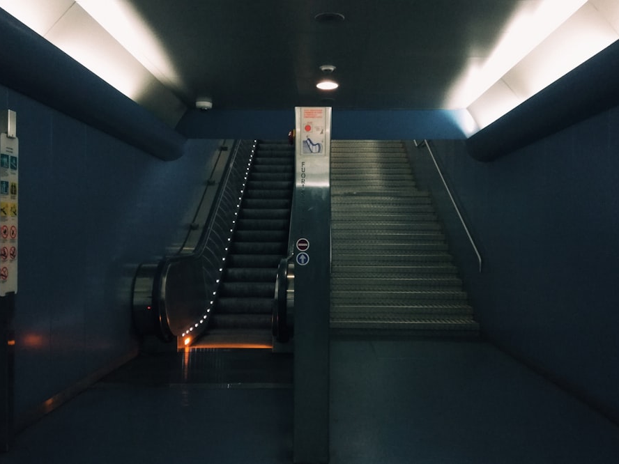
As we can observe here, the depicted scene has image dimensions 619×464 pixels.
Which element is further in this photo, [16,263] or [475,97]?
[475,97]

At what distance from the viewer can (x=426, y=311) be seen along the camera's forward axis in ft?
25.6

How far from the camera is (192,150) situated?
344 inches

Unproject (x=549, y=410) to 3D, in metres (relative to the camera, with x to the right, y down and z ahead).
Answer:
(1.92, 1.43, 4.50)

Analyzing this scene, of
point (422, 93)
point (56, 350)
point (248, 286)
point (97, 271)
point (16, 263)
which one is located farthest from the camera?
point (248, 286)

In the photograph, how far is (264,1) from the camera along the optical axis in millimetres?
3983

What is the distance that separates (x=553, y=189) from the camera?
5.32m

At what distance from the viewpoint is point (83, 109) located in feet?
14.6

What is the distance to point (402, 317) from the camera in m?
7.75

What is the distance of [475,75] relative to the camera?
5.97 metres

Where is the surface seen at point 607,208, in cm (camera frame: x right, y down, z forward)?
(231, -18, 435)

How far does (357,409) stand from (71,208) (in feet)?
9.28

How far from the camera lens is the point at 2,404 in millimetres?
3537

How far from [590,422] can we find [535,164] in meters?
2.61

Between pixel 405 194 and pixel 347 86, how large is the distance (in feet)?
14.6

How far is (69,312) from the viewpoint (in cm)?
464

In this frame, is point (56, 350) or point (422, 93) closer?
point (56, 350)

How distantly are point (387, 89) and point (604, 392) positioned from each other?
3795 mm

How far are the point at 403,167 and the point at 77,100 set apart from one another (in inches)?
326

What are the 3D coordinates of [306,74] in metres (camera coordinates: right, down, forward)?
(-0.03, -1.63, 5.86)

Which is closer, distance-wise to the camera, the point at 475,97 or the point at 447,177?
the point at 475,97

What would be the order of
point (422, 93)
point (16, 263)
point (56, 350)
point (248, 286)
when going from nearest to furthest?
point (16, 263), point (56, 350), point (422, 93), point (248, 286)

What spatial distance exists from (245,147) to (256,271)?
4071mm
